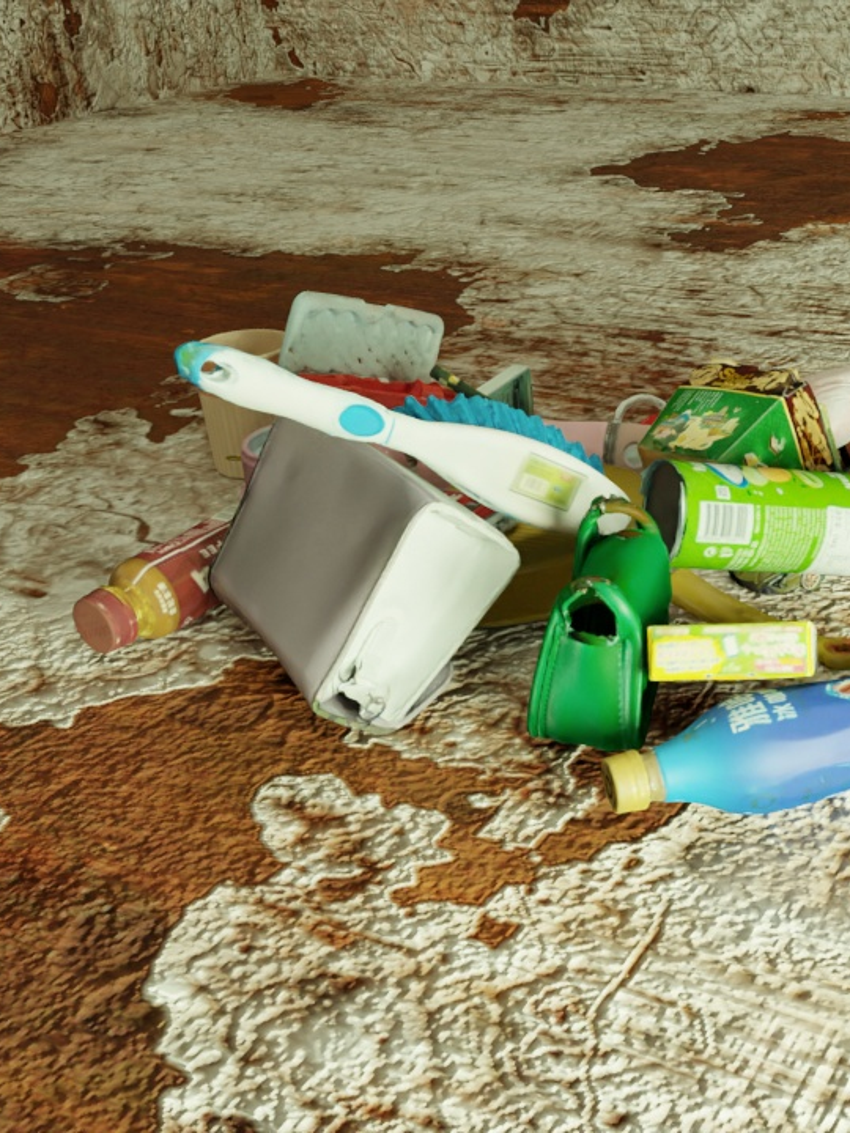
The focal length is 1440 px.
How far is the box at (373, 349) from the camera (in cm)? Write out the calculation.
Edges: (277, 360), (446, 393)
Actual size across the line of sight ≈ 14.4 cm
Size in pixels = √((446 − 277)² + (393 − 360)²) = 172 px
Distance from the camera = focal length × actual size ÷ size in pixels = 1440 × 14.4 ÷ 172 = 120.6 cm
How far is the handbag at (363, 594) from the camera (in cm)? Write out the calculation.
Edges: (244, 490), (470, 633)
Actual size across the line of sight ≈ 16.8 cm
Size in pixels = √((470 − 244)² + (633 − 490)²) = 267 px
Distance from the camera = focal length × actual size ÷ size in pixels = 1440 × 16.8 ÷ 267 = 90.6 cm
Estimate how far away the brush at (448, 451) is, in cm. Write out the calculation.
Edges: (184, 344), (590, 506)
Actual size across the line of sight ≈ 25.7 cm
Size in pixels = √((590 − 184)² + (506 − 344)²) = 437 px
Distance from the camera = focal length × actual size ÷ size in pixels = 1440 × 25.7 ÷ 437 = 84.7 cm
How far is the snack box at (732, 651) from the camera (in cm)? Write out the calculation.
Edges: (646, 654), (816, 648)
Actual size across the line of sight ≈ 9.7 cm
Size in pixels = √((816 − 646)² + (654 − 648)²) = 170 px
Distance from the camera = focal length × actual size ÷ size in pixels = 1440 × 9.7 ÷ 170 = 82.2 cm
